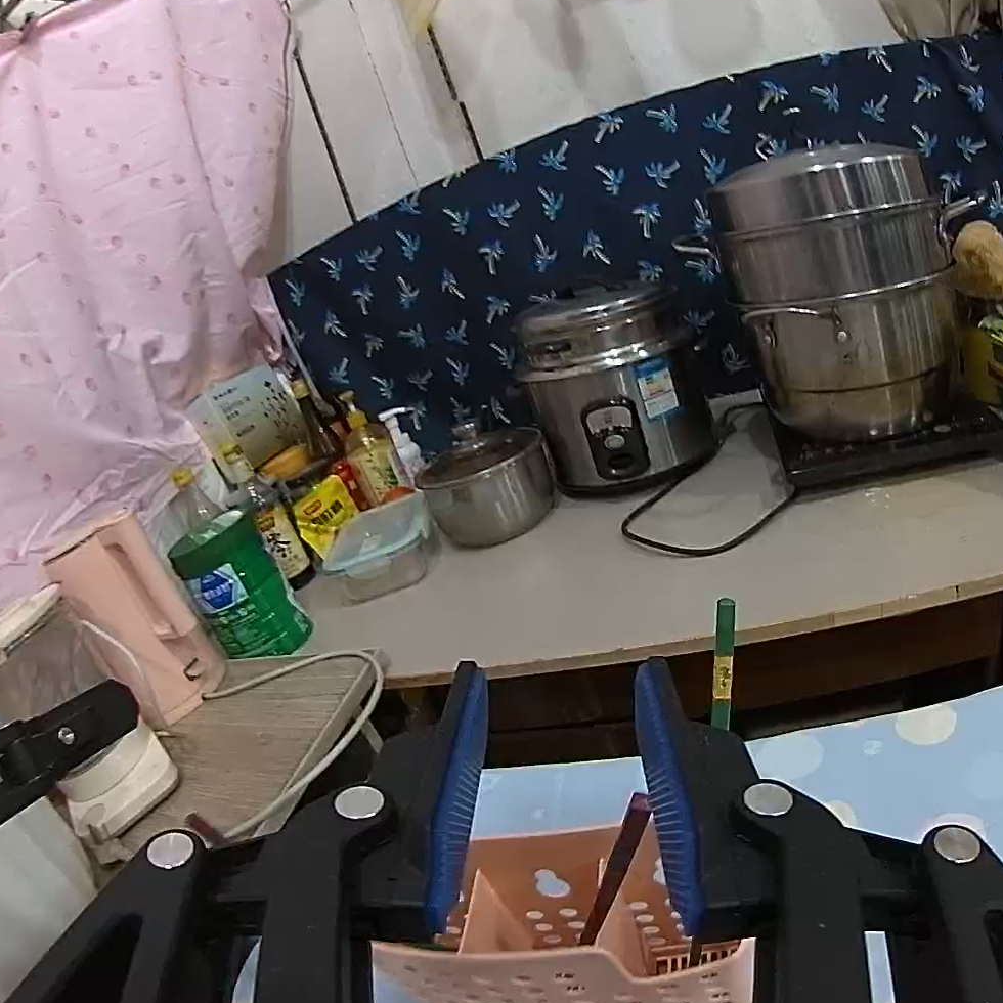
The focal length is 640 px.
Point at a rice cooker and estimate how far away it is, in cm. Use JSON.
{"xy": [605, 371], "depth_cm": 77.2}
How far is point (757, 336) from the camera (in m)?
0.691
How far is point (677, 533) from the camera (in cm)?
71.5
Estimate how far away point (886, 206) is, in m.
0.523
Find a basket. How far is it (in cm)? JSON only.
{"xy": [514, 985], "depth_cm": 22.3}
